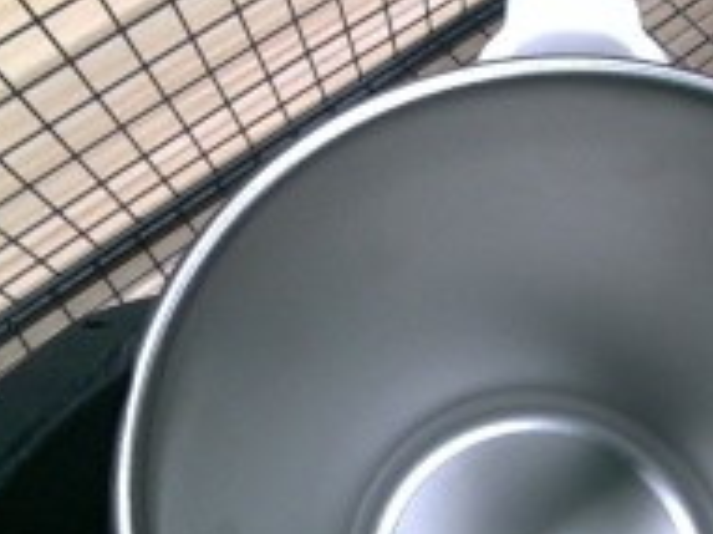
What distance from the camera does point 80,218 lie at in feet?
0.808

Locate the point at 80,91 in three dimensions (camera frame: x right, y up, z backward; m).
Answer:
(-0.082, 0.053, -0.265)

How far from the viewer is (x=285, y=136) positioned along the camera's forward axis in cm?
24.4

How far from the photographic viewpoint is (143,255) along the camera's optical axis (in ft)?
0.777

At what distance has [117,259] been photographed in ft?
0.778

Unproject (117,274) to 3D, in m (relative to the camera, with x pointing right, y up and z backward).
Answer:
(-0.063, -0.002, -0.236)

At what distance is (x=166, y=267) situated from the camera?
9.23 inches

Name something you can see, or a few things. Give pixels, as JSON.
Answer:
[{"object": "open cup", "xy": [602, 401]}]

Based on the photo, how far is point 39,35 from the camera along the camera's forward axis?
10.90 inches

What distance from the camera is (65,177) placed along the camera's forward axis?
0.253 metres

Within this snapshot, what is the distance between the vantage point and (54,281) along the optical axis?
0.234 m
